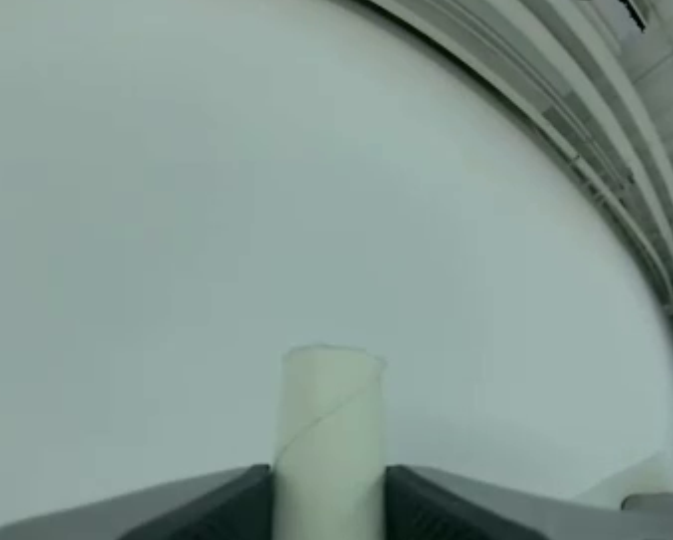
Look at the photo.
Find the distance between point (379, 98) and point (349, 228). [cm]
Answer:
41 cm
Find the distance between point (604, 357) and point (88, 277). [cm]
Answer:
104 cm
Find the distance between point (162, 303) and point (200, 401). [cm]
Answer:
9 cm
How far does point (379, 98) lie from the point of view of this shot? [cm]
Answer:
62 cm
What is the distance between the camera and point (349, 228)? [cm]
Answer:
37 cm
